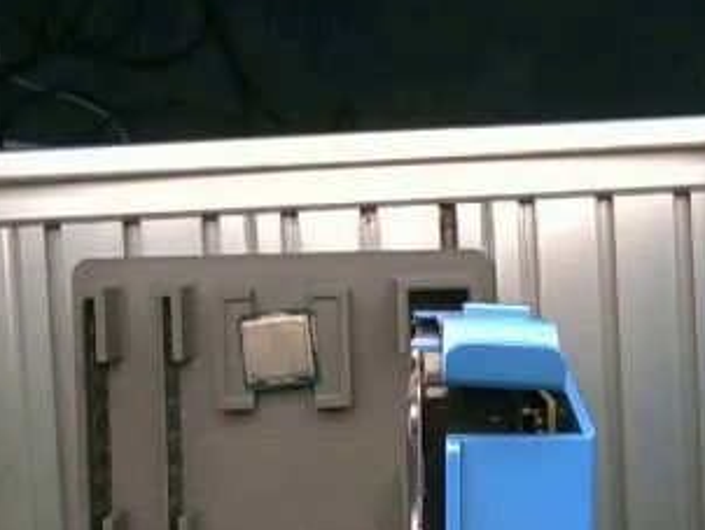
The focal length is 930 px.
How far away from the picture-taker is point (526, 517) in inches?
4.60

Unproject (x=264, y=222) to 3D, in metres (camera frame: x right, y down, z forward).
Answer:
(-0.043, -0.021, 0.472)

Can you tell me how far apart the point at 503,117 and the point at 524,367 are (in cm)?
120.2

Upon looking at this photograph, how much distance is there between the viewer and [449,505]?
118mm

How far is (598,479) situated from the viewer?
461 mm

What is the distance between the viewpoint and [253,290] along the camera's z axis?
46.0cm

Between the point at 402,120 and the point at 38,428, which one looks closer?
the point at 38,428

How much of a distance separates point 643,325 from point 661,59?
0.93m

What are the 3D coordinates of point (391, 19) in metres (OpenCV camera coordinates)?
(0.056, -0.342, 1.300)

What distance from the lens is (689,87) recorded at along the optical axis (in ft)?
4.20

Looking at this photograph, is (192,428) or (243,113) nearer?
(192,428)

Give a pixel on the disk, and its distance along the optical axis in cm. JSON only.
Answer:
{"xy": [517, 514], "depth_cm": 11.7}

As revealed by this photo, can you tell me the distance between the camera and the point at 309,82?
4.281ft

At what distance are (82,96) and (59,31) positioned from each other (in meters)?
0.10

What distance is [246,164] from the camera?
472mm

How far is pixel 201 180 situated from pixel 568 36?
0.94 metres

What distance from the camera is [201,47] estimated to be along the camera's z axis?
131.5 cm

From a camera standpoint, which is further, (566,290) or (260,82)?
(260,82)
